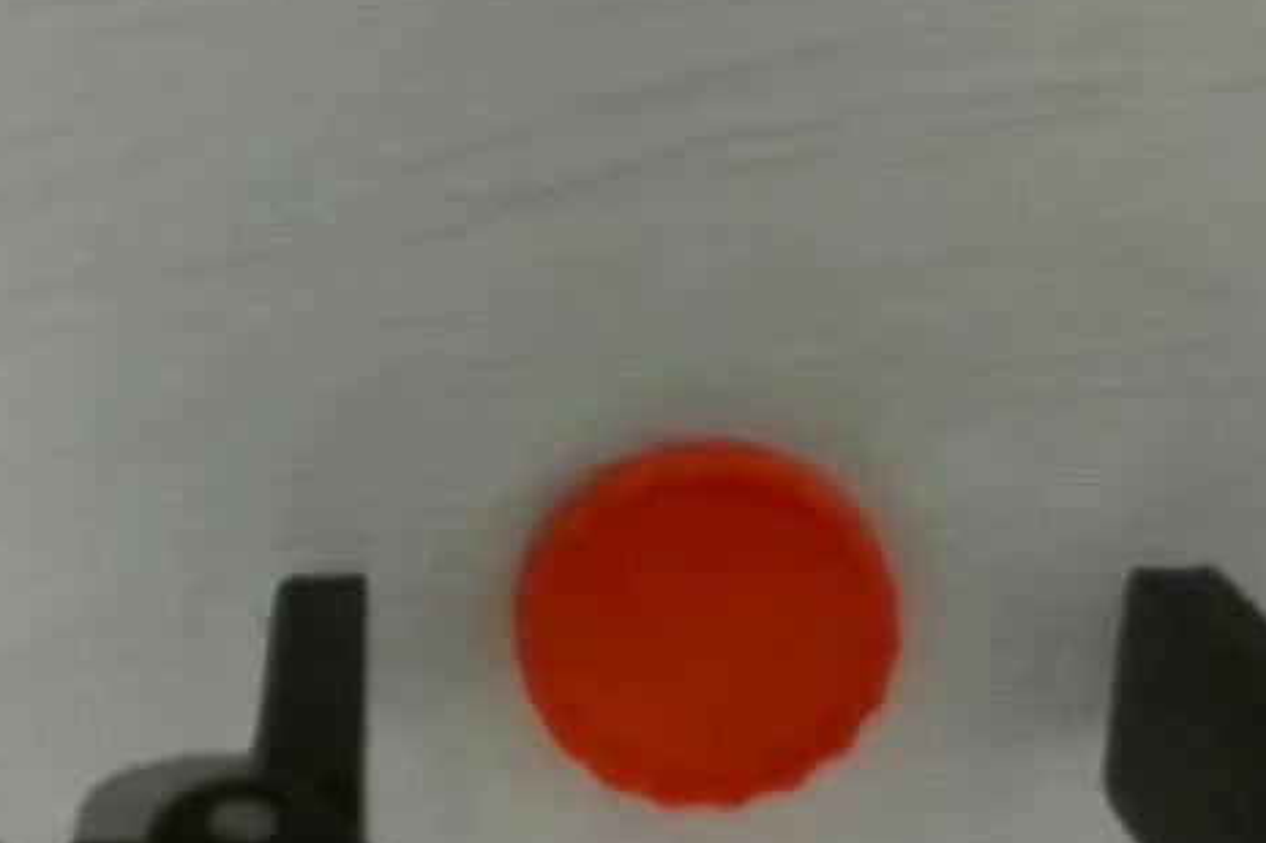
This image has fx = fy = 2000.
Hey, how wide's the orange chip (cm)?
3.3 cm

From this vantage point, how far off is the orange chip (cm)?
17.1 cm

